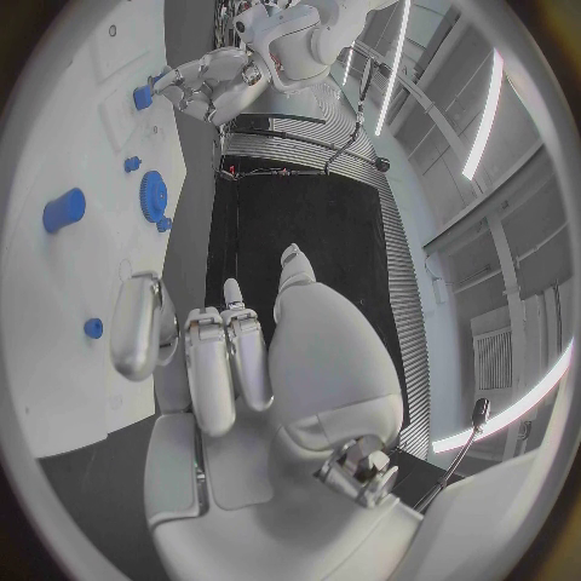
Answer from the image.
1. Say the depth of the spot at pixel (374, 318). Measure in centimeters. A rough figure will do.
about 110 cm
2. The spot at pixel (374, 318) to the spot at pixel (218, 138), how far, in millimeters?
about 1301 mm
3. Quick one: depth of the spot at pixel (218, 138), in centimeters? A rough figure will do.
about 56 cm
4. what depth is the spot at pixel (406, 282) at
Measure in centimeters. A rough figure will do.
about 132 cm
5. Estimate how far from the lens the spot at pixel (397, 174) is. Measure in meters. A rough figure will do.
about 1.79 m
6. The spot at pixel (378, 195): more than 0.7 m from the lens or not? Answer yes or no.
yes
